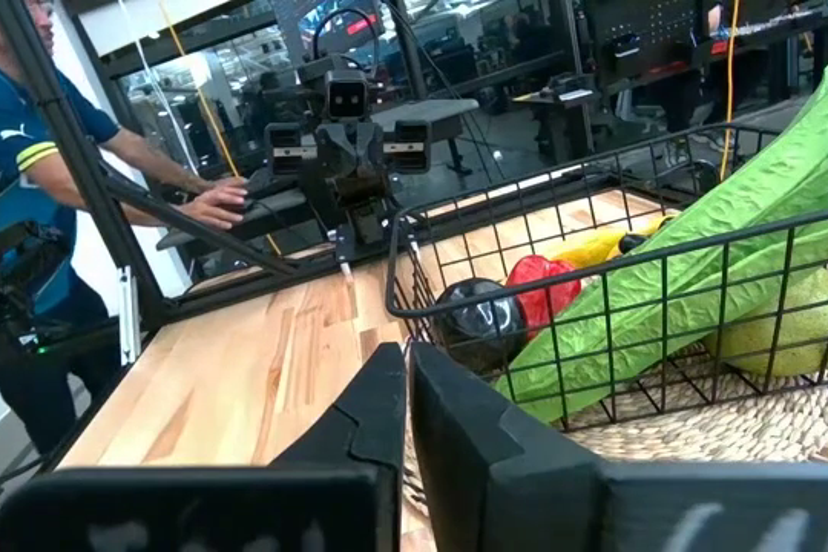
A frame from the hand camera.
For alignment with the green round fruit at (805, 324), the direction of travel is right.
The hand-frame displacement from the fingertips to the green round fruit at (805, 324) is 23.0 cm to the right, 6.3 cm down and 14.6 cm forward.
